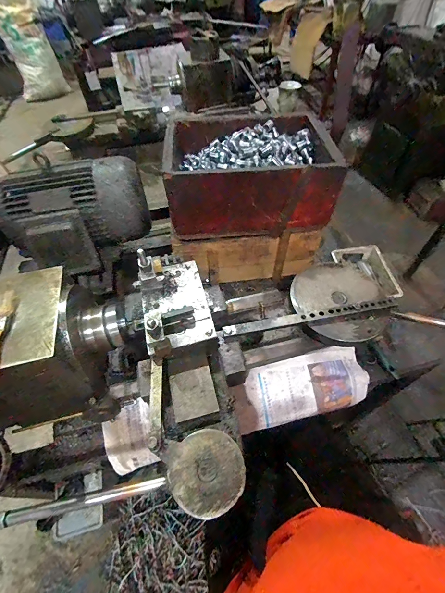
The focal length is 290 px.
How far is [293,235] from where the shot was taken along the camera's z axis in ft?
2.194

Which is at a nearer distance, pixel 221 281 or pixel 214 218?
pixel 214 218

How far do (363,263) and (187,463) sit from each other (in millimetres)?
671

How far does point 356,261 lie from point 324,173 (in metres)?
0.348

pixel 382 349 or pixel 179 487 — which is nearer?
pixel 179 487

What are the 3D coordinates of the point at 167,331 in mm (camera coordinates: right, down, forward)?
(-90, 57, 470)

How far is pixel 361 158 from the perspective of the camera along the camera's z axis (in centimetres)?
235.9

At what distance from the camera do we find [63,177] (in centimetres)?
61.5

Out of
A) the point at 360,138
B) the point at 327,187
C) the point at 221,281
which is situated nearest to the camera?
the point at 327,187

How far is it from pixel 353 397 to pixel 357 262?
0.374m

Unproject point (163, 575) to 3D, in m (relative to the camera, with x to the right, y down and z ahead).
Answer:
(-0.191, 0.898, 0.920)

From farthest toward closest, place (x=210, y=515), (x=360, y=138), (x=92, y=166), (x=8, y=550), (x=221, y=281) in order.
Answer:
(x=360, y=138) > (x=8, y=550) > (x=221, y=281) > (x=92, y=166) > (x=210, y=515)

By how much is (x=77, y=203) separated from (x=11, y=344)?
1.157 ft

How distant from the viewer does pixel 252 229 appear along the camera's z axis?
0.645 m

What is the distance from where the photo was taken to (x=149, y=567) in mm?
946

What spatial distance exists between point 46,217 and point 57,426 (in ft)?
1.386

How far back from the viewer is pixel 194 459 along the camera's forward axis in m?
0.391

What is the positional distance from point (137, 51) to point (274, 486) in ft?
9.494

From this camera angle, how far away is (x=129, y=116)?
1048mm

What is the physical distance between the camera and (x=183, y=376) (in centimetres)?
46.9

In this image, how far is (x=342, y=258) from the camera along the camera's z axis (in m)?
0.782

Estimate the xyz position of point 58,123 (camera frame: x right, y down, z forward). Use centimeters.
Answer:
(-67.8, -71.6, 118.5)

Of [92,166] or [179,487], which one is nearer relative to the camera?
[179,487]
